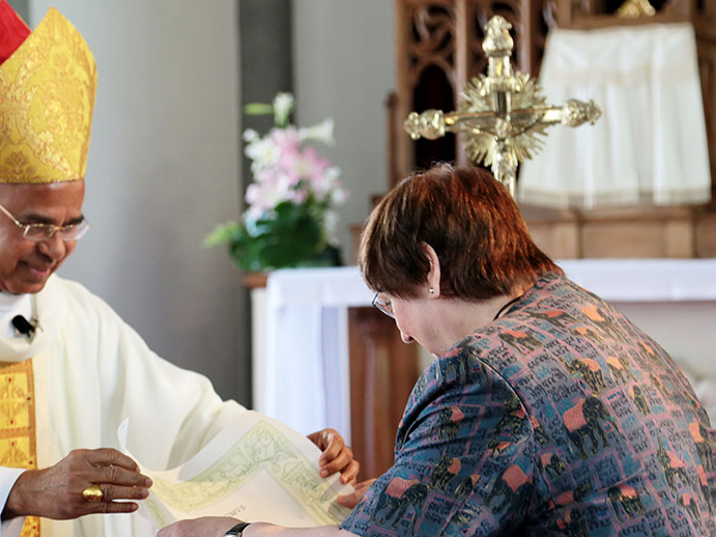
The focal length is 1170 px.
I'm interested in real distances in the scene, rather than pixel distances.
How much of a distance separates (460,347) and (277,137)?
4397 mm

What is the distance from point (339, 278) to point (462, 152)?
58.6 inches

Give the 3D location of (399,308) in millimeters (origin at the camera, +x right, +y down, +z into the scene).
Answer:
(71, 68, 2012)

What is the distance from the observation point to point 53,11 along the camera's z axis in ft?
9.30

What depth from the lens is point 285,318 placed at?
5.47 m

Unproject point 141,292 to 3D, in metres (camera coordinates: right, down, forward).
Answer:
(-1.28, 0.14, 6.94)

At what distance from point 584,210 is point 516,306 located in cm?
360

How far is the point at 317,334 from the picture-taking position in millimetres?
5476

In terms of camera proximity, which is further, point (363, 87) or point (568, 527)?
point (363, 87)

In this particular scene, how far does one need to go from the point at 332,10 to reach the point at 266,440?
5.81 metres

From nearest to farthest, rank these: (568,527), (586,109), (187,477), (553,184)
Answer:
(568,527) → (187,477) → (586,109) → (553,184)

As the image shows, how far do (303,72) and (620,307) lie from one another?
3.35m

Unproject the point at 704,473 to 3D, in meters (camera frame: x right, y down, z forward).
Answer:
(0.55, 0.32, 1.87)

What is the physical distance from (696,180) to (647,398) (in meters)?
3.75

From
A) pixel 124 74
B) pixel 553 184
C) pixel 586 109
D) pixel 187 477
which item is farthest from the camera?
pixel 124 74

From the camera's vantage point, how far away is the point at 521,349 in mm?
1767

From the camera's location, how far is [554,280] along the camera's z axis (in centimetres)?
199

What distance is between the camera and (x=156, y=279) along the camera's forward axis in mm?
7066

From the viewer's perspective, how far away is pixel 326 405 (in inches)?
221

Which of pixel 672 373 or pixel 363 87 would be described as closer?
pixel 672 373

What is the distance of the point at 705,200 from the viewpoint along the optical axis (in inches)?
210

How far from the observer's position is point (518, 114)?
292 centimetres

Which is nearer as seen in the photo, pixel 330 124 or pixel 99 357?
pixel 99 357
